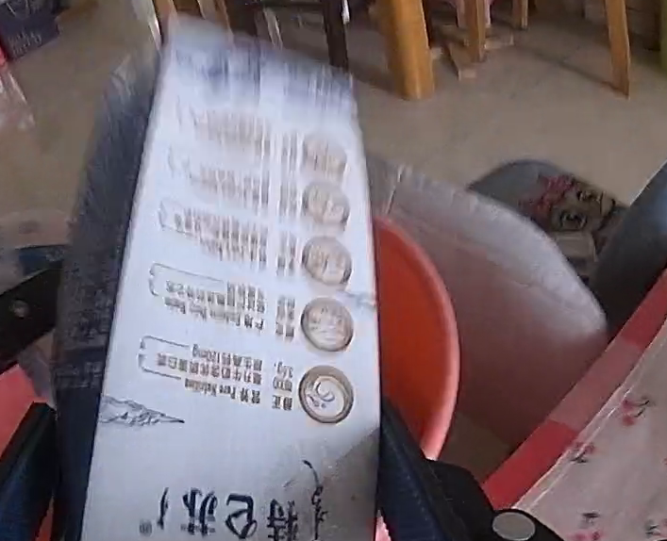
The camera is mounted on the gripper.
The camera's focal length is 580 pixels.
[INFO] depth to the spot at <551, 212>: 23.7 in
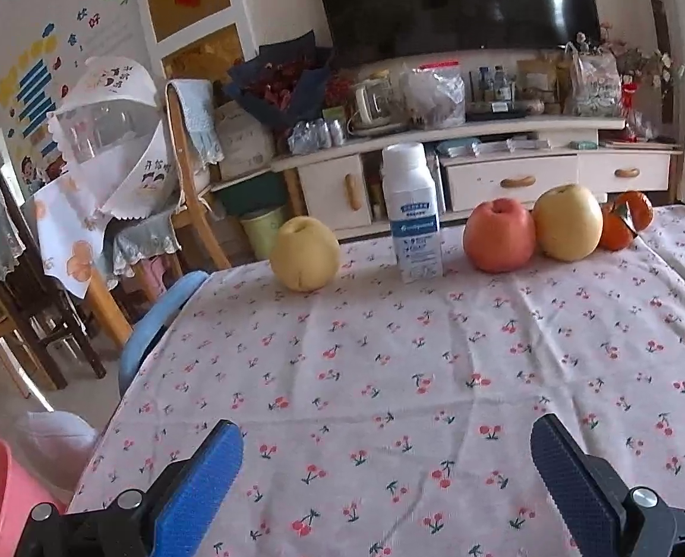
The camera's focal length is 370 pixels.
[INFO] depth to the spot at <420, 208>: 13.0 in
